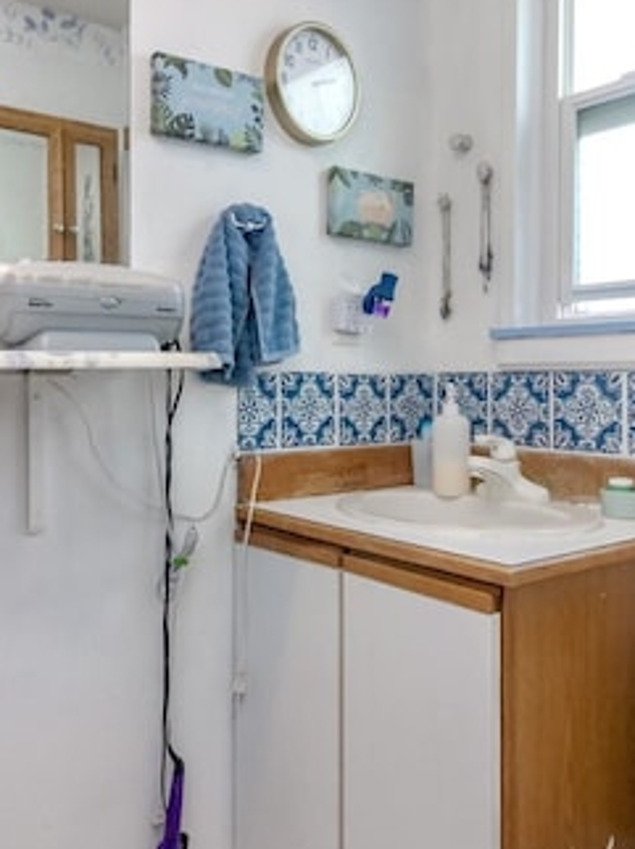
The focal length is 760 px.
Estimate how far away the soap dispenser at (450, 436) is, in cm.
155.4
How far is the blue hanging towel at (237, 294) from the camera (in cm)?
145.8
